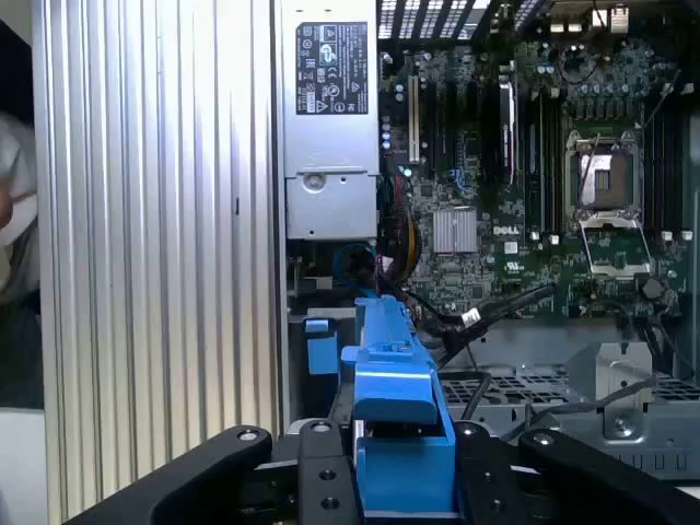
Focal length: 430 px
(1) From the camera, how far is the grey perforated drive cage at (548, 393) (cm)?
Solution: The depth is 39.8 cm.
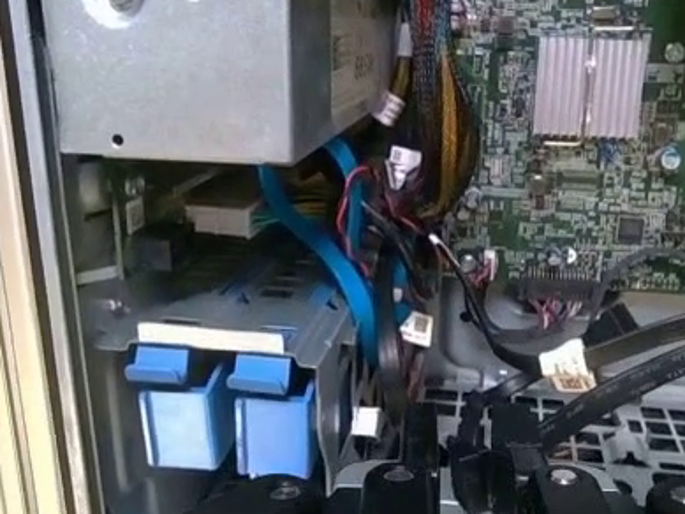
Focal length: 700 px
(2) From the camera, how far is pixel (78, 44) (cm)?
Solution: The depth is 17.3 cm.
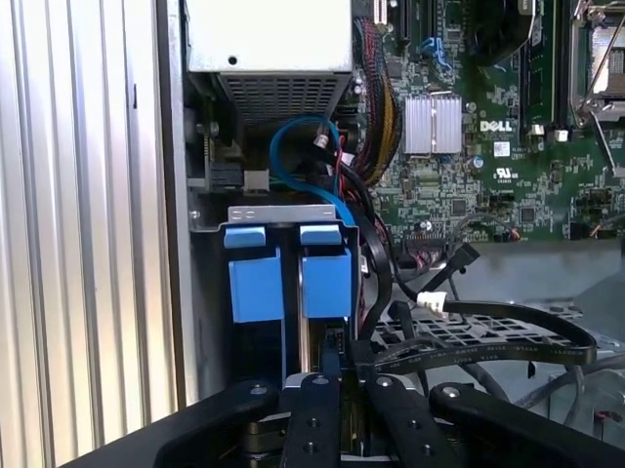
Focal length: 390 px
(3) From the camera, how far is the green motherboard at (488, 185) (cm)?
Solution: The depth is 30.4 cm.
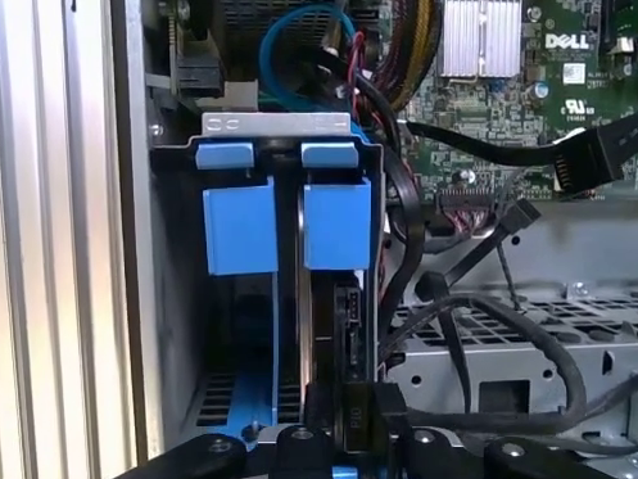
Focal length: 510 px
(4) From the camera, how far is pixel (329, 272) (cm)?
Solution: The depth is 16.0 cm.
